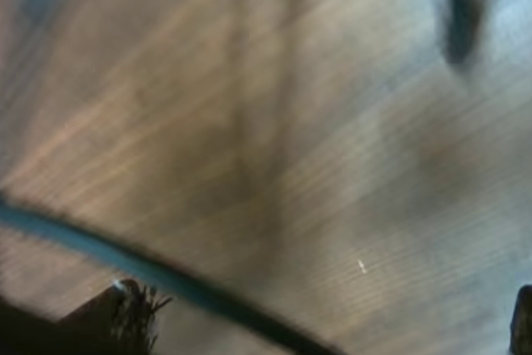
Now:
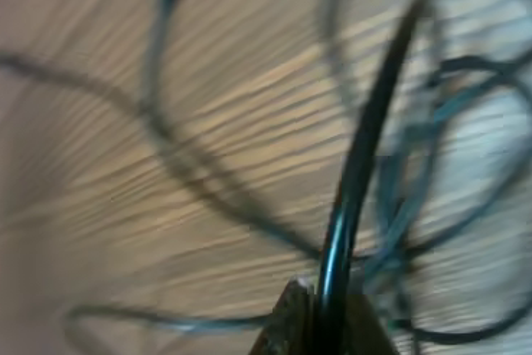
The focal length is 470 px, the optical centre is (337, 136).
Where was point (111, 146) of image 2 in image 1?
[28, 137]
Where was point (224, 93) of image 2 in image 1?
[124, 55]
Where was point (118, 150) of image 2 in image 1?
[36, 140]
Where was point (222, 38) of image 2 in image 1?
out of view
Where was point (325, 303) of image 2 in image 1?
on the gripper
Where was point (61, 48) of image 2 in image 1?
out of view
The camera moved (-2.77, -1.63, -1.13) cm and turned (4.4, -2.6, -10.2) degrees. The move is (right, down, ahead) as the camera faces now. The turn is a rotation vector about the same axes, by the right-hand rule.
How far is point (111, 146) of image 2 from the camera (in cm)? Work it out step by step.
Match in image 1: (28, 137)
Lens distortion: small
Corrected for the turn = (28, 137) rotated by (-4.4, 2.6, 10.2) degrees = (59, 121)
Disparity in x = 59 − 111 = -52 px
Pixels from centre = 59 − 337 = -278 px
Depth = (focal length × move right − pixels from centre × move ahead) / disparity = (470 × (-2.77) − (-278) × (-1.13)) / (-52) = (-1301.9 − 314.14) / (-52) = -1616.04 / (-52) = 31.1 cm
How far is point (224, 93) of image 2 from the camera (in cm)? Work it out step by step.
Match in image 1: (124, 55)
Lens distortion: small
Corrected for the turn = (124, 55) rotated by (-4.4, 2.6, 10.2) degrees = (166, 59)
Disparity in x = 166 − 224 = -58 px
Pixels from centre = 166 − 337 = -171 px
Depth = (focal length × move right − pixels from centre × move ahead) / disparity = (470 × (-2.77) − (-171) × (-1.13)) / (-58) = (-1301.9 − 193.23) / (-58) = -1495.13 / (-58) = 25.8 cm
